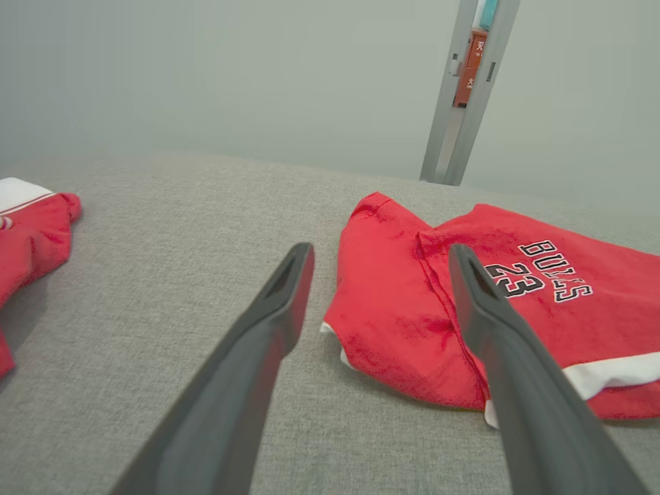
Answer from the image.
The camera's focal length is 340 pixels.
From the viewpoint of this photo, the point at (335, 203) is 34.9 cm away.
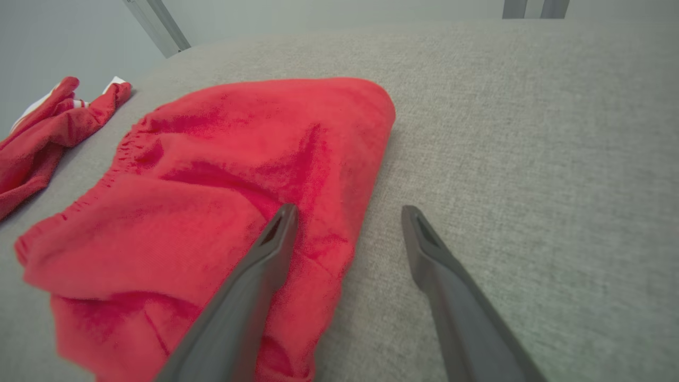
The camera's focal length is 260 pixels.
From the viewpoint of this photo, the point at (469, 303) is 6.6 cm away.
